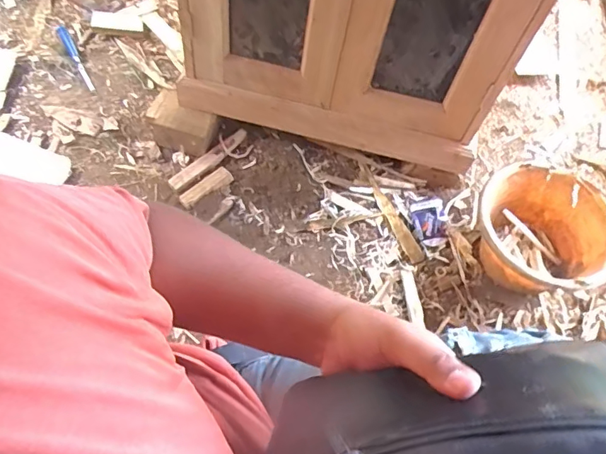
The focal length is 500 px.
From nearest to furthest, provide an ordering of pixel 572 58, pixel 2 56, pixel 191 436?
pixel 191 436 < pixel 2 56 < pixel 572 58

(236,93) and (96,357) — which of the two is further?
(236,93)

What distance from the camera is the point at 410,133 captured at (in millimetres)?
1000

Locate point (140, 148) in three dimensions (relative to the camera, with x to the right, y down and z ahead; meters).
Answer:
(-0.354, -0.171, 1.073)

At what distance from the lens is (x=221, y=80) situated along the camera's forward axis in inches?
39.91

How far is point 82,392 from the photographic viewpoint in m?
0.230

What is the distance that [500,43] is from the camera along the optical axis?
818 mm

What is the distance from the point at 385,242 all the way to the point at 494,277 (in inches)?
8.68

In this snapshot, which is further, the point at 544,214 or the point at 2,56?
the point at 2,56

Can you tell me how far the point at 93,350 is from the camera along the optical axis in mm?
248

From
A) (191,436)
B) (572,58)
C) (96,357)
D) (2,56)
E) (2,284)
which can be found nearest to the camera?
(2,284)

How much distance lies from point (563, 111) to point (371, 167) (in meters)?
0.542

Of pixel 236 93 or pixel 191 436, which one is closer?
pixel 191 436

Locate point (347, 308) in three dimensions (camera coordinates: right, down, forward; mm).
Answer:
(35, 63, 388)

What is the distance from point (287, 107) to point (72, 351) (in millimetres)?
837

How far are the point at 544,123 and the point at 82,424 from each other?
126.6cm

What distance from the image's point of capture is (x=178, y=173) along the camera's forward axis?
105.9 centimetres

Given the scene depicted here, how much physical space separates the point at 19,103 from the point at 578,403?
1.206m

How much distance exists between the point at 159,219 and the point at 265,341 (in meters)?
0.144

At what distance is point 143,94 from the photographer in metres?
1.145

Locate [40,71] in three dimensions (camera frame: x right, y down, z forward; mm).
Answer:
(-617, -367, 1158)

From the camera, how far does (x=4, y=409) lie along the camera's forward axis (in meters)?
0.201

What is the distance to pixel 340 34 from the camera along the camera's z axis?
2.864 feet
